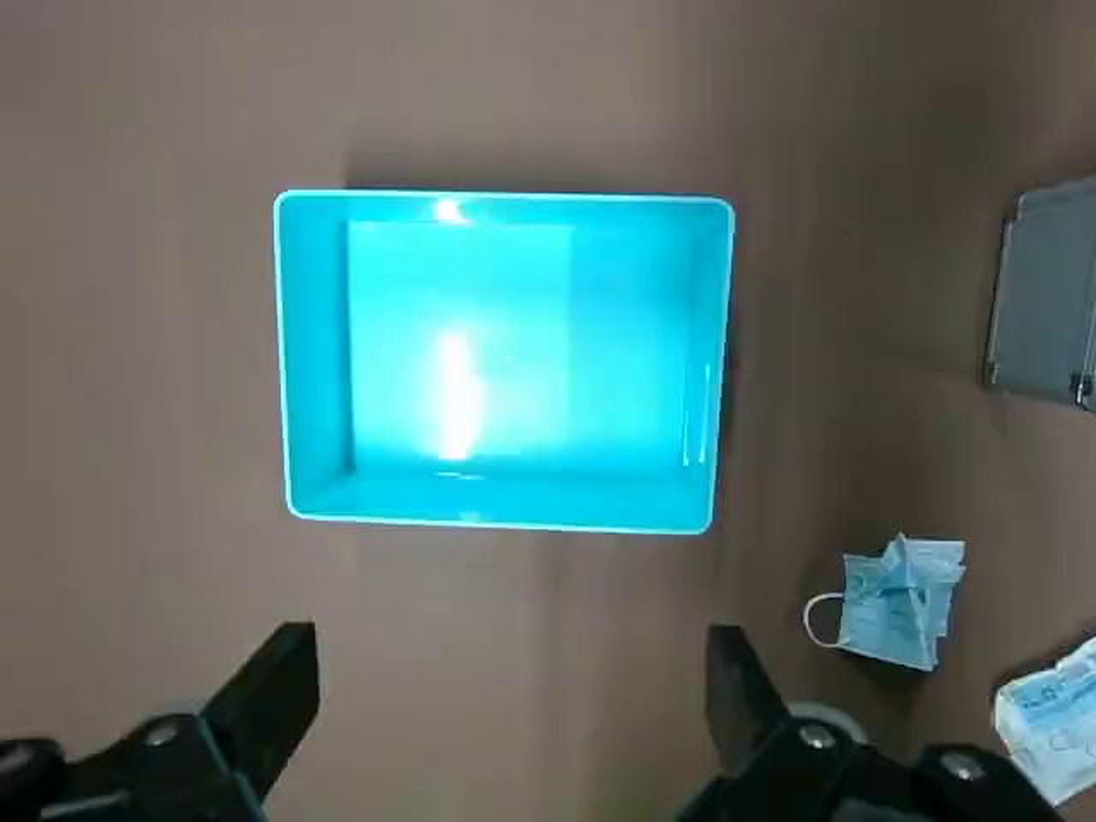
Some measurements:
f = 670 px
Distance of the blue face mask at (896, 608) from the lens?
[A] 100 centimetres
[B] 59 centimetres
B
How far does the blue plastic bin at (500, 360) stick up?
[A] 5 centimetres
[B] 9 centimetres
B
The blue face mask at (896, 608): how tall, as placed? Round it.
2 centimetres
